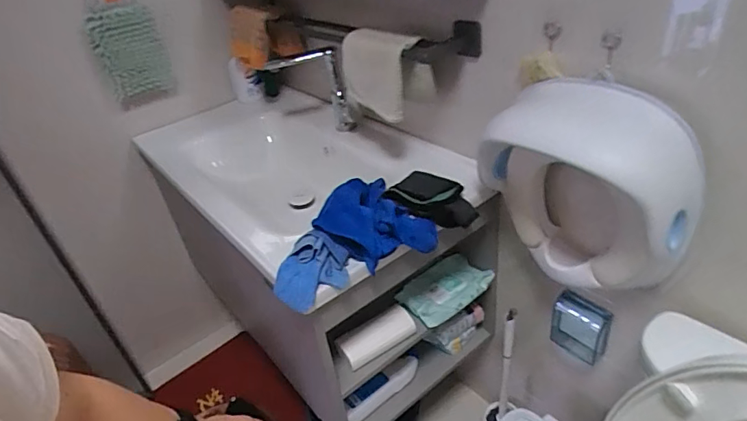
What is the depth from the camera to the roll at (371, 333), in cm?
95.9
